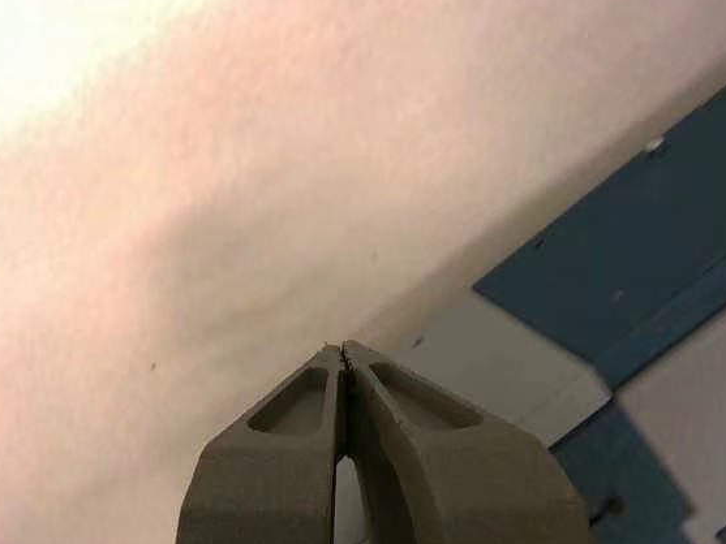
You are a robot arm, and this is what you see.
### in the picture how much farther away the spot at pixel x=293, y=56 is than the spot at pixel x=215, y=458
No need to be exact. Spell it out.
Four inches

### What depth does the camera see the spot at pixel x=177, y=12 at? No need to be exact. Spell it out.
Seven inches

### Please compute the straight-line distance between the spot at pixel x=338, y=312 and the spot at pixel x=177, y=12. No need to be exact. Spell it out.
Five inches

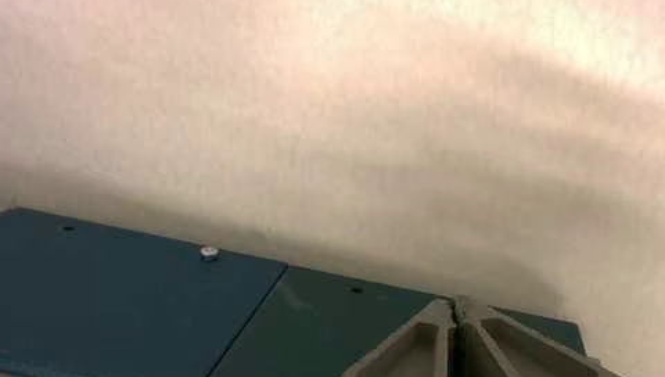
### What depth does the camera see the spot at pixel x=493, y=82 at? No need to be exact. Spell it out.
Seven inches

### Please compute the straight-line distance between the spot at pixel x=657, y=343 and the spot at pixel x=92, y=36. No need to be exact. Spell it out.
Nine inches

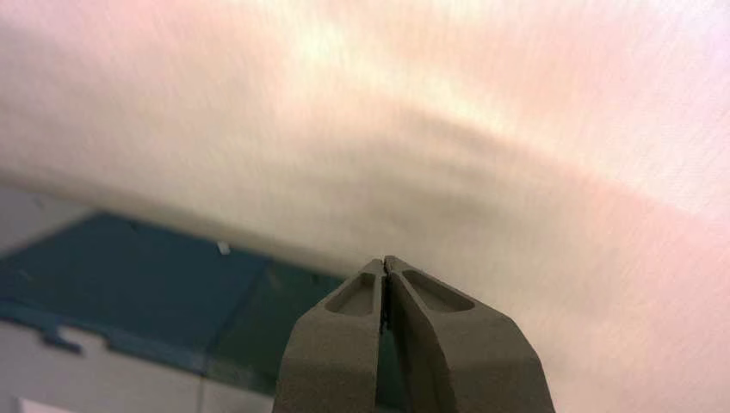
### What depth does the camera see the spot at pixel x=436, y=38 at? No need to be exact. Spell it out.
Seven inches

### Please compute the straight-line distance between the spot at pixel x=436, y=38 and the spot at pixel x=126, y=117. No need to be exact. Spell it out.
Seven inches

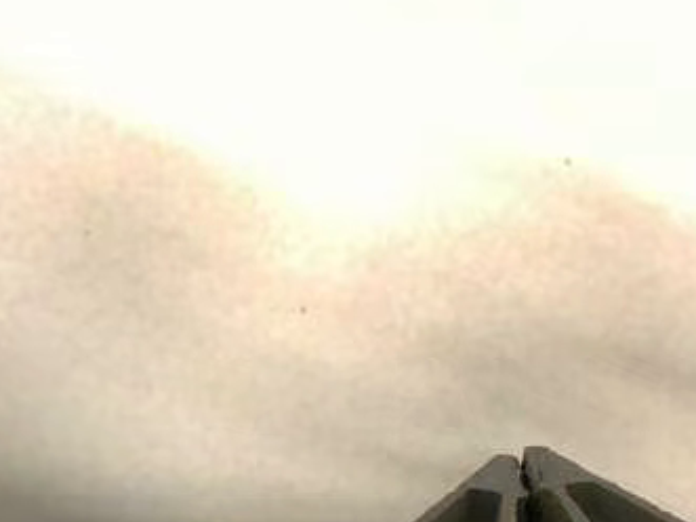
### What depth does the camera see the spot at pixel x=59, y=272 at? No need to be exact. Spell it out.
Ten inches

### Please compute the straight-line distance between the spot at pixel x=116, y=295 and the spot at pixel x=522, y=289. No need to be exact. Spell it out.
Four inches

